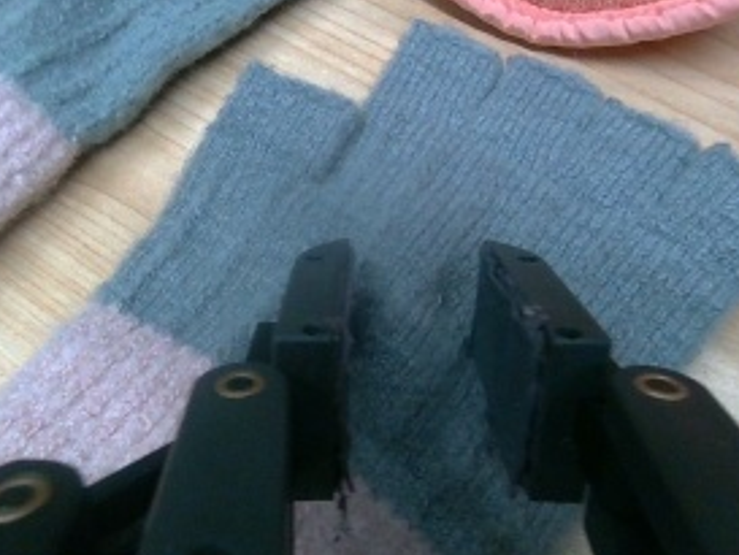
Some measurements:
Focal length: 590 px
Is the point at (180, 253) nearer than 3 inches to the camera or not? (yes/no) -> no
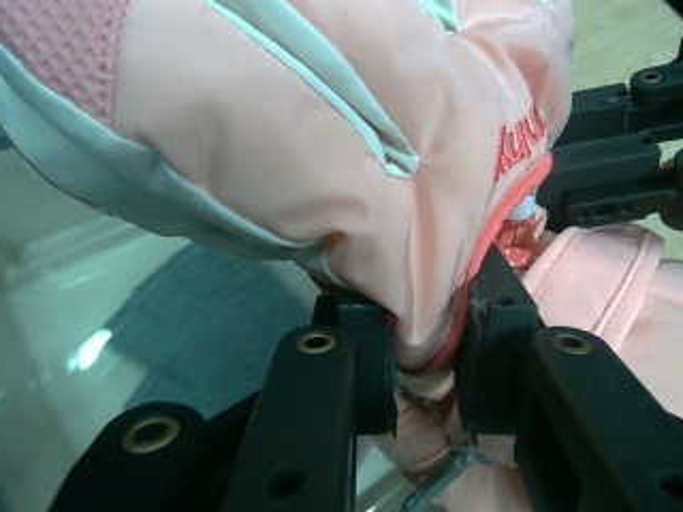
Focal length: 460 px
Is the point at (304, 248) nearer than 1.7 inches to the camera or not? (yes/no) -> no
